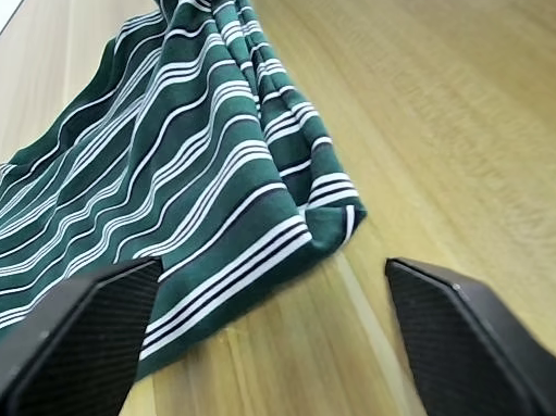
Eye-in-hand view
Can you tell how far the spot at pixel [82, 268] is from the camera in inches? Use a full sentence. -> The spot at pixel [82, 268] is at a depth of 6.4 in.
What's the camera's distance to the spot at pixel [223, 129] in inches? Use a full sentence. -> Seen from the camera, the spot at pixel [223, 129] lies at a depth of 5.0 in.
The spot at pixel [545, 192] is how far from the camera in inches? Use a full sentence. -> The distance from the camera to the spot at pixel [545, 192] comes out to 3.4 in.
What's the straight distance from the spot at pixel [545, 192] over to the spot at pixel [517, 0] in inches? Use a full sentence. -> The 3D distance between the spot at pixel [545, 192] and the spot at pixel [517, 0] comes to 2.6 in.
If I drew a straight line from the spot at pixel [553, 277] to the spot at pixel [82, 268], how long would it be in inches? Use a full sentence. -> The 3D distance between the spot at pixel [553, 277] and the spot at pixel [82, 268] comes to 7.3 in.
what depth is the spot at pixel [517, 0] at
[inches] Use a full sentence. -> The spot at pixel [517, 0] has a depth from the camera of 4.3 in.
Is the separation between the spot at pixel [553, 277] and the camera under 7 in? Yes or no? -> Yes.
